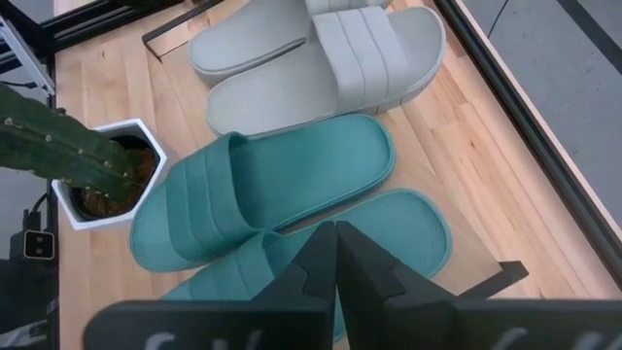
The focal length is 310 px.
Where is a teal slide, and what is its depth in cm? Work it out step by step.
Position in the image: (249, 185)
Endpoints: (130, 236), (382, 126)
Apparent span = √((382 - 130)² + (236 - 126)²) = 275 px
Physical span ≈ 26.0 cm
Depth = focal length · physical span / apparent span = 310 · 26.0 / 275 = 29.3 cm
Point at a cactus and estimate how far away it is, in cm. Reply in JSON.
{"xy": [51, 147], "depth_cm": 27.3}
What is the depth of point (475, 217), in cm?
41.6
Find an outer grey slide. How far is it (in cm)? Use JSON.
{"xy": [363, 66], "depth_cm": 27.9}
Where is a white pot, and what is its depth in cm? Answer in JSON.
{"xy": [132, 127], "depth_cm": 38.8}
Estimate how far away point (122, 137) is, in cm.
39.4
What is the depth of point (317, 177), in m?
0.28
